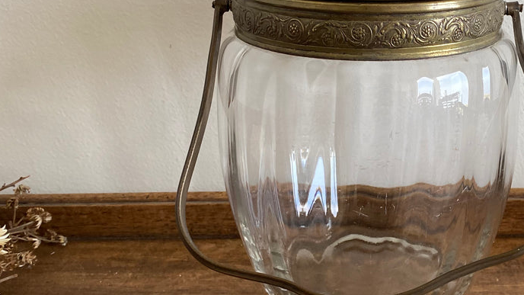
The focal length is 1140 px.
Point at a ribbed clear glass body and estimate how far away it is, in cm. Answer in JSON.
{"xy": [366, 174], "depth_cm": 54.6}
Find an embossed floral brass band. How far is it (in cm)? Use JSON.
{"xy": [368, 26], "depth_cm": 45.5}
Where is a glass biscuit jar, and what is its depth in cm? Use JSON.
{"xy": [365, 115], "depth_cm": 53.2}
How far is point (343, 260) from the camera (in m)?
0.540
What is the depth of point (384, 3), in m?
0.453
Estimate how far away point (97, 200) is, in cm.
60.2
